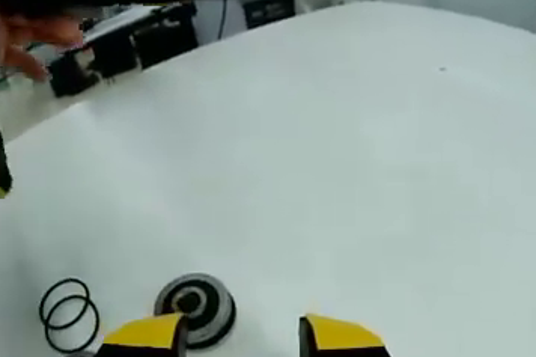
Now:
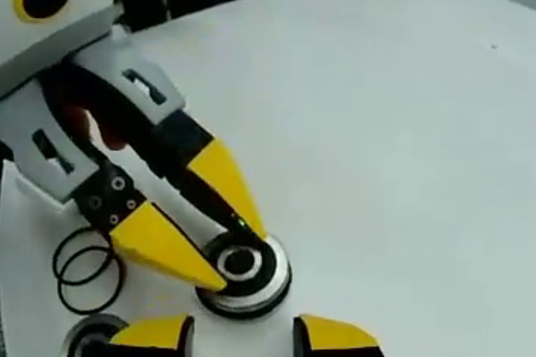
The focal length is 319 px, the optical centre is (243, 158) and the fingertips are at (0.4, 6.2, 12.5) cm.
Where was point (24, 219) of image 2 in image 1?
[12, 270]
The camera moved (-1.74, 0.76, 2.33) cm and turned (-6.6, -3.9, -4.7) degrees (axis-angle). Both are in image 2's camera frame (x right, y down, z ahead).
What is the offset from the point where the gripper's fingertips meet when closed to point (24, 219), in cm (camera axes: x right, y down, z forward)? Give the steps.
In image 1: (12, 270)
Lens distortion: too large to triangulate
Estimated depth ≈ 19.8 cm
Right of the camera ≈ -16.6 cm
Down from the camera ≈ 4.6 cm
Offset = (right, down, depth) − fingertips = (-16.6, 4.6, 19.8) − (0.4, 6.2, 12.5) = (-17.0, -1.6, 7.3) cm
Is that point where the fingertips would close? no
